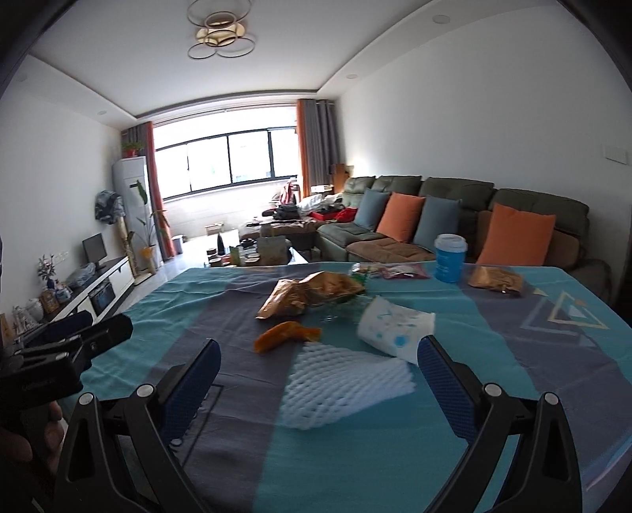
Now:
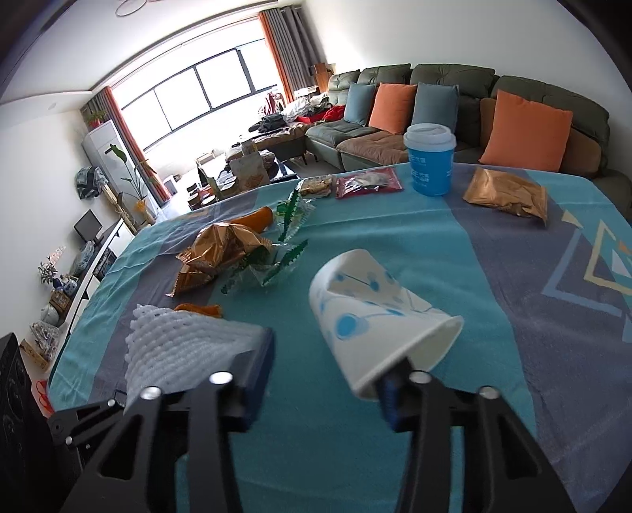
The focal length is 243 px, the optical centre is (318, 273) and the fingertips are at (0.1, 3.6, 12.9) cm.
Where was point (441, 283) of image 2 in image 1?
[460, 323]
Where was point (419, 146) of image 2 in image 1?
[445, 248]
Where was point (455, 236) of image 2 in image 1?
[466, 302]
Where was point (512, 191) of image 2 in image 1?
[500, 278]
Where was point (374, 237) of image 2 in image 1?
[417, 301]
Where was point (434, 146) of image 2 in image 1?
[454, 249]
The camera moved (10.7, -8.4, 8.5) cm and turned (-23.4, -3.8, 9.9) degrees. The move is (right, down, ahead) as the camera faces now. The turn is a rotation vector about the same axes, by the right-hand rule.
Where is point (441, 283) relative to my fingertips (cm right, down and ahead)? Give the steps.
Same point in image 1: (460, 323)
Lens distortion: large, but it has little effect on this depth
Corrected for the turn = (460, 323) rotated by (23.4, 3.8, -9.9) degrees = (484, 194)
Parallax in y = 194 - 283 = -89 px
Pixels from centre = 194 - 273 = -79 px
Depth = (focal length · move down - pixels from centre · move ahead) / parallax = (243 · (-8.4) - (-79) · 8.5) / (-89) = (-2041.2 - (-671.5)) / (-89) = -1369.7 / (-89) = 15.4 cm
Right of the camera ≈ 8.6 cm
Down from the camera ≈ 0.7 cm
Offset = (right, down, depth) - fingertips = (8.6, 0.7, 15.4) - (0.1, 3.6, 12.9) = (8.5, -2.9, 2.5) cm
Between the fingers? no
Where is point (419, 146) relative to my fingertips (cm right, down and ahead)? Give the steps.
Same point in image 1: (445, 248)
Lens distortion: too large to triangulate
Estimated depth ≈ 20.8 cm
Right of the camera ≈ 10.3 cm
Down from the camera ≈ -13.0 cm
Offset = (right, down, depth) - fingertips = (10.3, -13.0, 20.8) - (0.1, 3.6, 12.9) = (10.2, -16.6, 7.9) cm
Between the fingers? no
